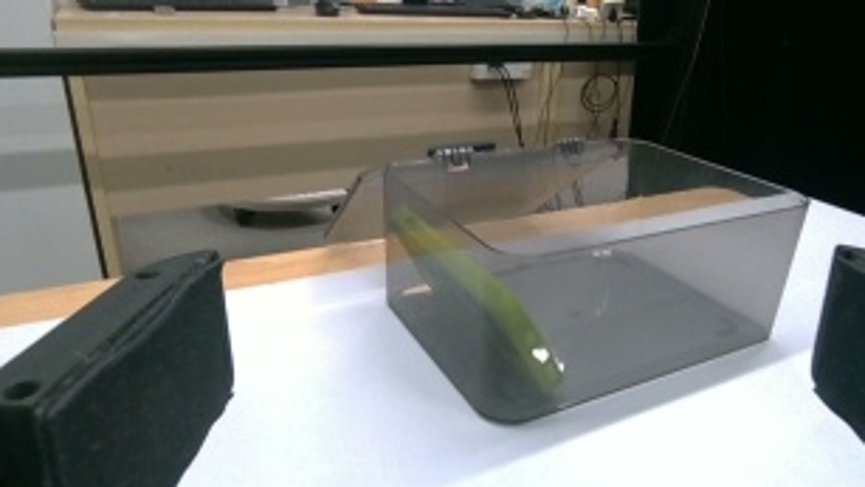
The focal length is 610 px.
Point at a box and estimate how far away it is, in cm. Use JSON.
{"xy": [590, 254], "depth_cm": 29.6}
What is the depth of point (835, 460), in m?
0.307
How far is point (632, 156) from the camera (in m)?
0.503
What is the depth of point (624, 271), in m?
0.311
